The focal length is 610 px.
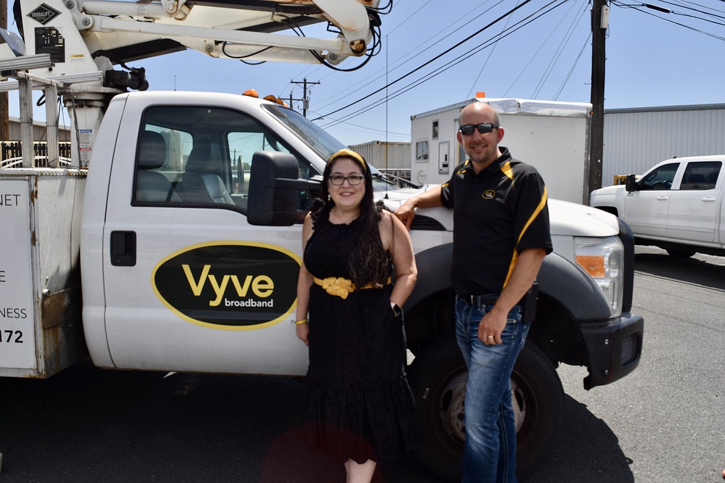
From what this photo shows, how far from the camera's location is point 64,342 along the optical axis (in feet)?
10.6

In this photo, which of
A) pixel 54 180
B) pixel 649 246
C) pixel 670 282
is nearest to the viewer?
pixel 54 180

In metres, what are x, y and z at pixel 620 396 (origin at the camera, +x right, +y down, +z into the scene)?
(1.90, 1.14, 4.46)

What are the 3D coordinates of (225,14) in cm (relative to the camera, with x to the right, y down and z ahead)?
(-112, -187, 498)

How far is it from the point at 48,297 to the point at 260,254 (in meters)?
1.11

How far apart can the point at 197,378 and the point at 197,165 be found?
7.03ft

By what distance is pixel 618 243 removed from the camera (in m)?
3.12

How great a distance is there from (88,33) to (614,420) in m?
4.78

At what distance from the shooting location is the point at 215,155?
10.8 ft

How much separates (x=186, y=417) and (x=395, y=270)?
2080mm

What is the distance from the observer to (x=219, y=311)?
316cm

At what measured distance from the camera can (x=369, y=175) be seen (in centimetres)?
267

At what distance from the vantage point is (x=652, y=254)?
1185cm

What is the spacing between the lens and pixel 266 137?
10.7 ft

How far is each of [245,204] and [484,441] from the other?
166 cm

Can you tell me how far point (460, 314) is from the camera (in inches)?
108

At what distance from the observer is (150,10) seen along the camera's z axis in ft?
15.3

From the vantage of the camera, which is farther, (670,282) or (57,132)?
(670,282)

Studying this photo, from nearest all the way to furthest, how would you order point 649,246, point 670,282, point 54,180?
point 54,180
point 670,282
point 649,246

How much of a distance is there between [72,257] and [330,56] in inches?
109

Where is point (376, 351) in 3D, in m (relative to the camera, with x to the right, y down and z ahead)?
(0.06, 0.49, 2.70)

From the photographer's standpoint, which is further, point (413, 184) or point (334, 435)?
point (413, 184)

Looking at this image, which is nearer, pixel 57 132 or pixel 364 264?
pixel 364 264
